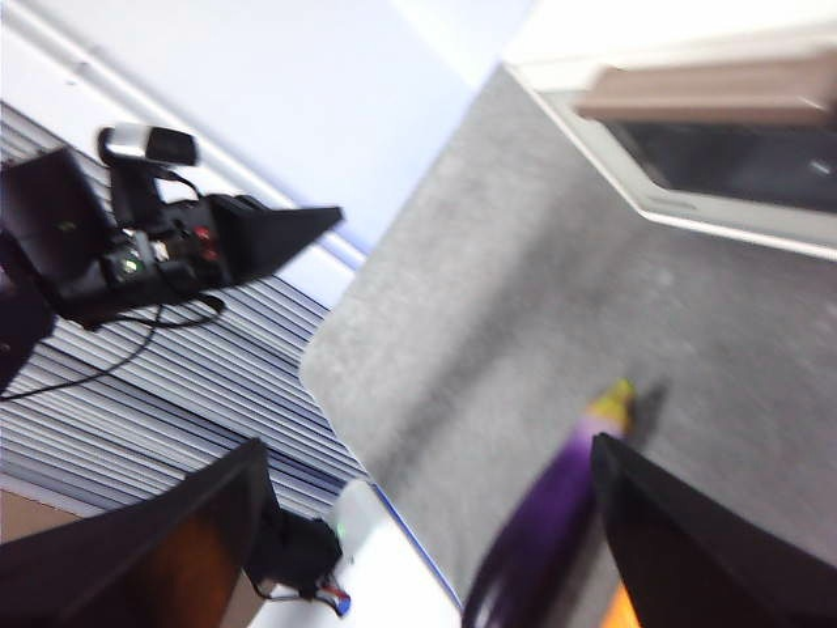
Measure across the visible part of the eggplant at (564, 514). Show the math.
True size ≈ 4.5 cm
Edges: (526, 495), (590, 527)
Apparent size = √((590 − 526)² + (527 − 495)²) = 72 px
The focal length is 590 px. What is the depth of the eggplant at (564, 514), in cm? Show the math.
Distance from the camera = focal length × true size / apparent size = 590 × 4.5 / 72 = 36.9 cm
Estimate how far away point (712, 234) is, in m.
0.448
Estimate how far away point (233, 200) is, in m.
0.386
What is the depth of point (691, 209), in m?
0.420
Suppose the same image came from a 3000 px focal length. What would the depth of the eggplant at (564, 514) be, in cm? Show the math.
Distance from the camera = focal length × true size / apparent size = 3000 × 4.5 / 72 = 187.5 cm
